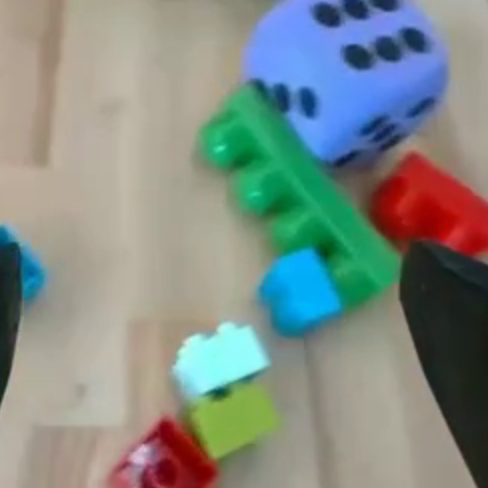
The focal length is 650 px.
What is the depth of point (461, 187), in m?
0.346
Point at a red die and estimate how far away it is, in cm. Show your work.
Position in the image: (425, 207)
Edges: (385, 181), (481, 253)
Size in pixels = √((481 - 385)² + (253 - 181)²) = 120 px
True size ≈ 6.1 cm
Distance from the camera = focal length · true size / size in pixels = 650 · 6.1 / 120 = 33.0 cm
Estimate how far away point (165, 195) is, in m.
0.348
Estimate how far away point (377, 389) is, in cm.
31.2
